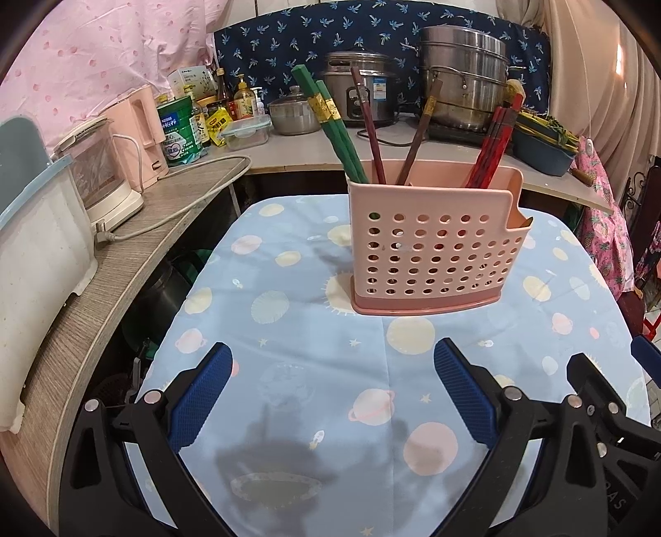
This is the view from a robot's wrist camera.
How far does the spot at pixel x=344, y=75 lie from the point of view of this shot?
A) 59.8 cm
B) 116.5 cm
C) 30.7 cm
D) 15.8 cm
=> A) 59.8 cm
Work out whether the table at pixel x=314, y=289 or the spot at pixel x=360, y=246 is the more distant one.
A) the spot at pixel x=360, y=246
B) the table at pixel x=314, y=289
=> B) the table at pixel x=314, y=289
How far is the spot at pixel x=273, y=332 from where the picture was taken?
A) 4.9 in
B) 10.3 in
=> B) 10.3 in
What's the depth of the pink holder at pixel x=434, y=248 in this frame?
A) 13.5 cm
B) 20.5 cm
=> B) 20.5 cm
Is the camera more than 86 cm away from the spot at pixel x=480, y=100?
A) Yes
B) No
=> B) No
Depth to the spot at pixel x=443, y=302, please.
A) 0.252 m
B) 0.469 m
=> A) 0.252 m
